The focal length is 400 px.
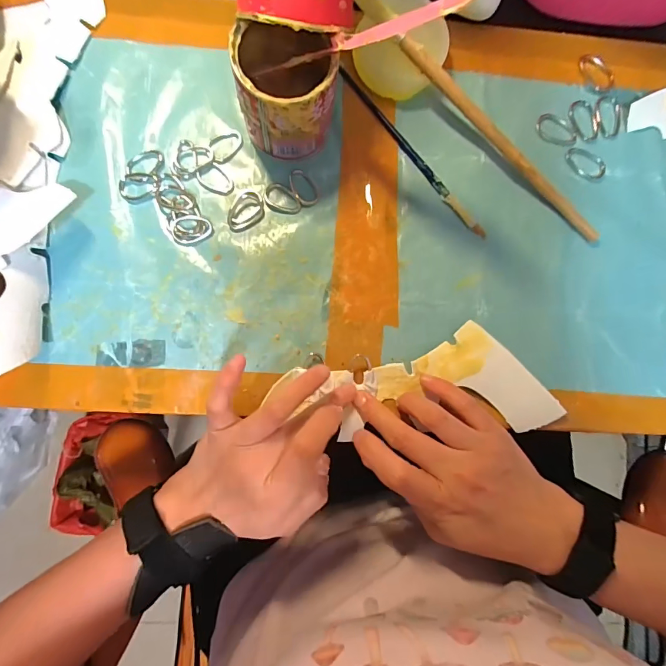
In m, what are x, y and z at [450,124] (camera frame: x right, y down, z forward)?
(0.091, -0.163, 0.315)

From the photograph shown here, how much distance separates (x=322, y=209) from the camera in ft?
0.99

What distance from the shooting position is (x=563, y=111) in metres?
0.32

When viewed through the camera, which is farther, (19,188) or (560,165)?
(560,165)

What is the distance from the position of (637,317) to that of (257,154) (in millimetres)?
324

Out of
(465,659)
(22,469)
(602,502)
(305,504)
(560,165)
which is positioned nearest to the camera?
(465,659)

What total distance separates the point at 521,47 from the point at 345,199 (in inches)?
7.50

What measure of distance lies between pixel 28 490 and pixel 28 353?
100.5 cm

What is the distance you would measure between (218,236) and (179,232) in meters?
0.03

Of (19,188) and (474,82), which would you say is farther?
(474,82)

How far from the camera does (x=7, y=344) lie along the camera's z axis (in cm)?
24.2

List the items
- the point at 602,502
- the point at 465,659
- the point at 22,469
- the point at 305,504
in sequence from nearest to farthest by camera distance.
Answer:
the point at 465,659 < the point at 305,504 < the point at 602,502 < the point at 22,469

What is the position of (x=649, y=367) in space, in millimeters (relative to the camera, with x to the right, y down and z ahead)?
(249, 27, 317)

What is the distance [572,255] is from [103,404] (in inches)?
14.68

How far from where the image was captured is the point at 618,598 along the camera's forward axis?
24.4cm

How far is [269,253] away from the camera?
29.8 cm

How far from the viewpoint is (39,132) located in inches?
10.70

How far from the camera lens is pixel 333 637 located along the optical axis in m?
0.21

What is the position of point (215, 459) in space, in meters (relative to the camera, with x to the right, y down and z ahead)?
(-0.075, 0.081, 0.252)

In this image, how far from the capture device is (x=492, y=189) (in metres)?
0.32

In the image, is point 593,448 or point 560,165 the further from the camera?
point 593,448

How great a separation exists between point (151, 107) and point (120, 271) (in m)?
0.12

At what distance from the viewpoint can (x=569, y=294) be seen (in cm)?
31.6
